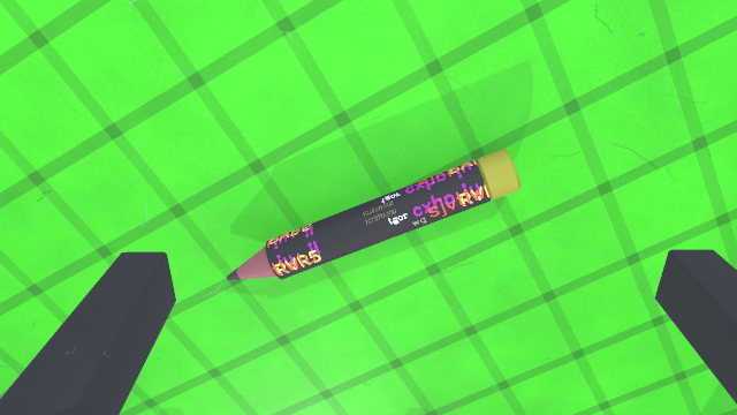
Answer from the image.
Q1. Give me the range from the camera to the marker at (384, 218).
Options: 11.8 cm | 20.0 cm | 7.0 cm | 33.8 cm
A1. 20.0 cm

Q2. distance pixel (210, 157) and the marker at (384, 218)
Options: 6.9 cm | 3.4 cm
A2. 6.9 cm

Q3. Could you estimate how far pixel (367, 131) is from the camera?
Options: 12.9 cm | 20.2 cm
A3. 20.2 cm

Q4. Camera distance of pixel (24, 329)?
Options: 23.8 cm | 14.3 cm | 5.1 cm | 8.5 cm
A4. 23.8 cm

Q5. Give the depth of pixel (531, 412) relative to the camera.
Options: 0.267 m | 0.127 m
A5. 0.267 m

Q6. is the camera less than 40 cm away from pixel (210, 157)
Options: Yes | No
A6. Yes

